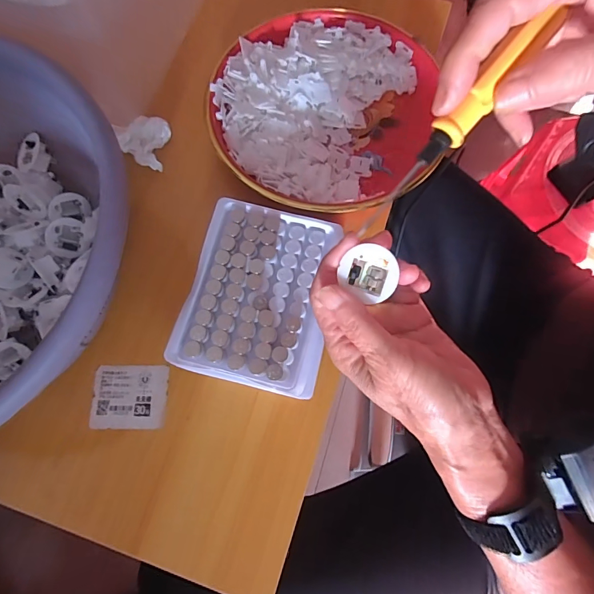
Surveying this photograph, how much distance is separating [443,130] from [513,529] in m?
0.208

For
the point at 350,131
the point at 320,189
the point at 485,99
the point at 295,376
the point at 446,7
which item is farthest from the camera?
the point at 446,7

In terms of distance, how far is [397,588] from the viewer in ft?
1.128

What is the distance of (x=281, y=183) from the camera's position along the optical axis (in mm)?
333

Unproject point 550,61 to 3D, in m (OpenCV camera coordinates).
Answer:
(0.101, -0.093, 0.158)

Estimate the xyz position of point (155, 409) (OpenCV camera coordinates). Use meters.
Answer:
(-0.112, 0.089, 0.301)

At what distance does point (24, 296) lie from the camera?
0.309 metres

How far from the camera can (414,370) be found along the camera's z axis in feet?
0.655

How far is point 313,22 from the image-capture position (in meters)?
0.390

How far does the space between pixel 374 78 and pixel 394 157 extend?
0.284 feet

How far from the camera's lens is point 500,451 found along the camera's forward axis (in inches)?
8.53

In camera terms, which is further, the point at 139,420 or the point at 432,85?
the point at 432,85

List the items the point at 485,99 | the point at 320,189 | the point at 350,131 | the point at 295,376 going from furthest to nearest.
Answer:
the point at 350,131 > the point at 320,189 > the point at 295,376 > the point at 485,99

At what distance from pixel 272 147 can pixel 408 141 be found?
129 millimetres

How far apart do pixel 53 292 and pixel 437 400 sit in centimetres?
29.6

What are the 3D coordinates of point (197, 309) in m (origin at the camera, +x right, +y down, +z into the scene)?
(-0.070, 0.009, 0.271)

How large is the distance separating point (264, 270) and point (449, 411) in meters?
0.154

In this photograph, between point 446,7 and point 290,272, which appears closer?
point 290,272

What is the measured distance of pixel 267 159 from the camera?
13.32 inches

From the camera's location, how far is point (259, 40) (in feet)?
1.242

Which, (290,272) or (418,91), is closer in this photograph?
(290,272)

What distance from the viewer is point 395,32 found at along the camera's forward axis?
383mm

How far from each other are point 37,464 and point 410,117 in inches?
17.22
